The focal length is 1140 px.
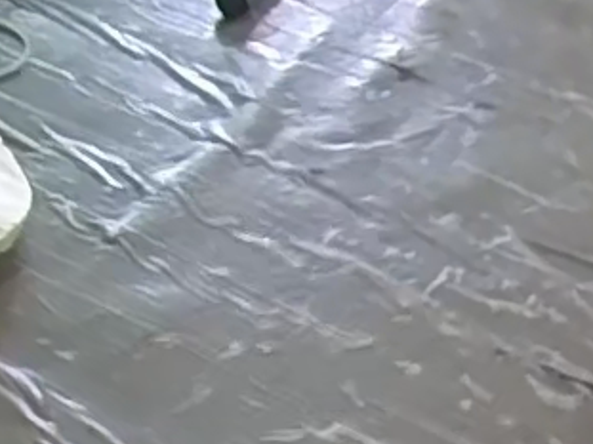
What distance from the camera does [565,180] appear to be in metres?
0.40

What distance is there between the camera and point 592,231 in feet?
1.25

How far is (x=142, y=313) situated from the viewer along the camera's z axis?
1.108ft

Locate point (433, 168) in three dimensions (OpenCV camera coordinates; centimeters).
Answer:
(4.8, -1.8, 40.0)

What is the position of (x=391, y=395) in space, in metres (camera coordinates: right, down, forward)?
(0.027, 0.049, 0.319)

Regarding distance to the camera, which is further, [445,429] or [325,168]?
[325,168]

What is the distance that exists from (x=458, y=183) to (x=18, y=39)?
181mm

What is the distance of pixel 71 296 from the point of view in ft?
1.13

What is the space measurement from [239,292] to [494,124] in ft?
0.42

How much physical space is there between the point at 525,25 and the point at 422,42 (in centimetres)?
4.5

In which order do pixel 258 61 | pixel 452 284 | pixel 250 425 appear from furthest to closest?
pixel 258 61 → pixel 452 284 → pixel 250 425

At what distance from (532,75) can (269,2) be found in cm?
10.8

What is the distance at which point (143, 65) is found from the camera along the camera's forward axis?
438 millimetres

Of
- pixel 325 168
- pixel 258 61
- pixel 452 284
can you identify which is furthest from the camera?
pixel 258 61

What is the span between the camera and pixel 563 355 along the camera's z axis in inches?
13.20

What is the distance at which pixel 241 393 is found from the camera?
316 mm

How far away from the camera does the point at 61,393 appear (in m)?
0.31

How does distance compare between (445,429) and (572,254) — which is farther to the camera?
(572,254)

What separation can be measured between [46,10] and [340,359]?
0.21m

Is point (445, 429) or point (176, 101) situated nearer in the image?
point (445, 429)

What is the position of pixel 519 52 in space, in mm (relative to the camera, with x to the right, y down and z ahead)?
(87, -66, 458)

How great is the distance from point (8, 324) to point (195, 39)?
6.39 inches

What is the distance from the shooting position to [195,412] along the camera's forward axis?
310 mm
